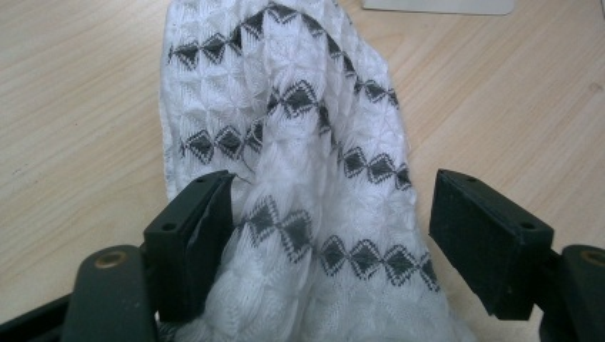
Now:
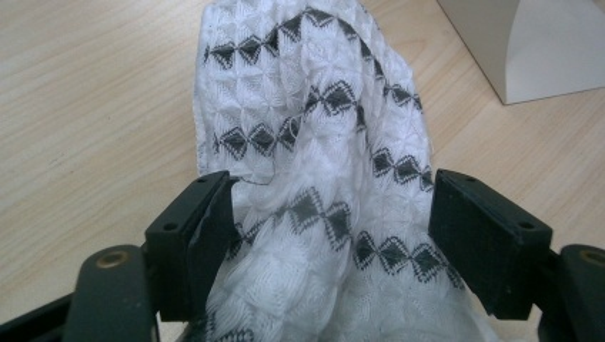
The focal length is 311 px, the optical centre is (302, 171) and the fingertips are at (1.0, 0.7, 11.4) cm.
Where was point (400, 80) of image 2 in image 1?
[374, 75]
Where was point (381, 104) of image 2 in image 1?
[351, 102]
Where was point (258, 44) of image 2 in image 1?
[223, 43]
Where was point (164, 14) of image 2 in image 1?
[135, 15]
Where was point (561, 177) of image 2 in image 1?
[543, 170]
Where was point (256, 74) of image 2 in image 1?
[220, 75]
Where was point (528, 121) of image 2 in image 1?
[509, 114]
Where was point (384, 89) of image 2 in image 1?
[356, 85]
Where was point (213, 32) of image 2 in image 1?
[177, 30]
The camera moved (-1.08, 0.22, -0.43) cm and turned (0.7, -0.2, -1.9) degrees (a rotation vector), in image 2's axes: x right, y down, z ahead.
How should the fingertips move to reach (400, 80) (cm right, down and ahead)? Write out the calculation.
In image 1: (374, 75)
Lens distortion: small
Corrected for the turn = (374, 75) rotated by (-0.7, 0.2, 1.9) degrees = (378, 82)
Disparity in x = 378 - 400 = -22 px
Pixels from centre = 378 - 302 = 76 px
Depth = (focal length · move right - pixels from centre · move ahead) / disparity = (311 · (-1.08) - 76 · (-0.43)) / (-22) = (-335.88 - (-32.68)) / (-22) = -303.2 / (-22) = 13.8 cm
Right of the camera = (x - centre x) · depth / focal length = (400 - 302) · 13.8 / 311 = 4.3 cm
Down from the camera = (y - centre y) · depth / focal length = (80 - 171) · 13.8 / 311 = -4.0 cm
From the fingertips = (right, down, depth) - fingertips = (4.3, -4.0, 13.8) - (1.0, 0.7, 11.4) = (3.3, -4.7, 2.4) cm
Between the fingers? no
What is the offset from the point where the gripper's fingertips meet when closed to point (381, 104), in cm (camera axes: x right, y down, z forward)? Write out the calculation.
In image 1: (351, 102)
Lens distortion: small
Corrected for the turn = (351, 102) rotated by (-0.7, 0.2, 1.9) degrees = (354, 108)
Disparity in x = 354 - 381 = -27 px
Pixels from centre = 354 - 302 = 52 px
Depth = (focal length · move right - pixels from centre · move ahead) / disparity = (311 · (-1.08) - 52 · (-0.43)) / (-27) = (-335.88 - (-22.36)) / (-27) = -313.52 / (-27) = 11.6 cm
Right of the camera = (x - centre x) · depth / focal length = (381 - 302) · 11.6 / 311 = 2.9 cm
Down from the camera = (y - centre y) · depth / focal length = (104 - 171) · 11.6 / 311 = -2.5 cm
From the fingertips = (right, down, depth) - fingertips = (2.9, -2.5, 11.6) - (1.0, 0.7, 11.4) = (1.9, -3.2, 0.2) cm
Between the fingers? no
